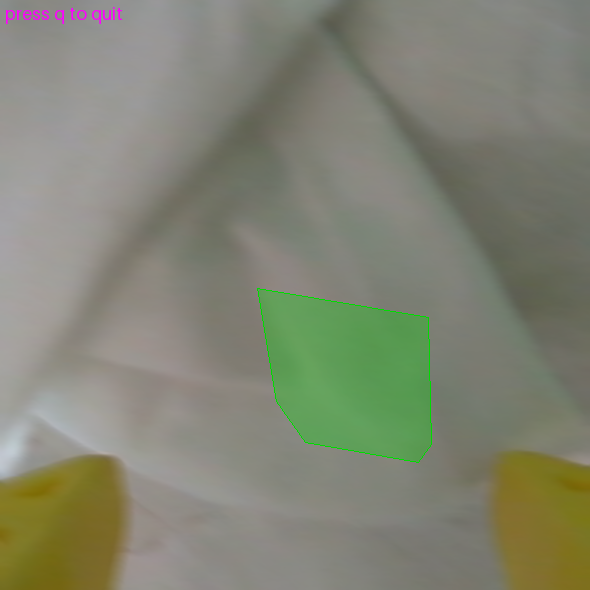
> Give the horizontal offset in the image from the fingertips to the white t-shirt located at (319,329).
From here, 0.3 cm right.
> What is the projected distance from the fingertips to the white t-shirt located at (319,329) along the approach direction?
Roughly 4.1 cm ahead of the tips.
